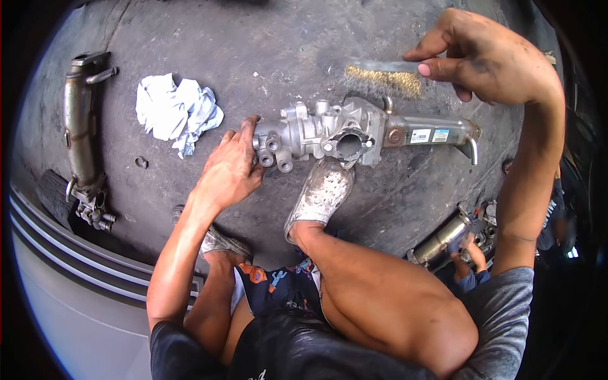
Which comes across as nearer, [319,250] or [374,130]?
[374,130]

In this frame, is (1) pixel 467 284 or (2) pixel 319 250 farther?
(1) pixel 467 284

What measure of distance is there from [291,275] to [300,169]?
249mm

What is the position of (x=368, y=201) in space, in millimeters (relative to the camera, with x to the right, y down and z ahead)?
(181, 19, 558)

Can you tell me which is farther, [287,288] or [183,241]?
[287,288]

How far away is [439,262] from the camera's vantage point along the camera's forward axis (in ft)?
3.339

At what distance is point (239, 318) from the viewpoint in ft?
1.035

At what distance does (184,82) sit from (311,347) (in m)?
0.432

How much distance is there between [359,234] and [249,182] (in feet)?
1.701

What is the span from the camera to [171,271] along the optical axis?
21.0 cm

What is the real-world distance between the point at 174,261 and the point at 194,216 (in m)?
0.075

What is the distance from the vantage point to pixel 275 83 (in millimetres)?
305

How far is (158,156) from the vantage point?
343 millimetres

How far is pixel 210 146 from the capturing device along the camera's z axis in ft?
1.183

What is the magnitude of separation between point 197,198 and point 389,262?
0.920 feet

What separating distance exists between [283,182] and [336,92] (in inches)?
9.26

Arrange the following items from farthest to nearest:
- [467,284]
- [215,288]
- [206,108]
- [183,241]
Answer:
[467,284] > [215,288] > [206,108] > [183,241]

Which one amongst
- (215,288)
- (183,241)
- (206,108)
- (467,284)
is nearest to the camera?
(183,241)

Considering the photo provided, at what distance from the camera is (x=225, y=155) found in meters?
0.256

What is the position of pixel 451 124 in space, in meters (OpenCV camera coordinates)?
(0.321, -0.156, 0.323)

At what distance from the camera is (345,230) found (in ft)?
2.131

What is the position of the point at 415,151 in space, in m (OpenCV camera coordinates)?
(0.292, -0.117, 0.458)

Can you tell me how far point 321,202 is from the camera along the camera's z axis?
43.2cm
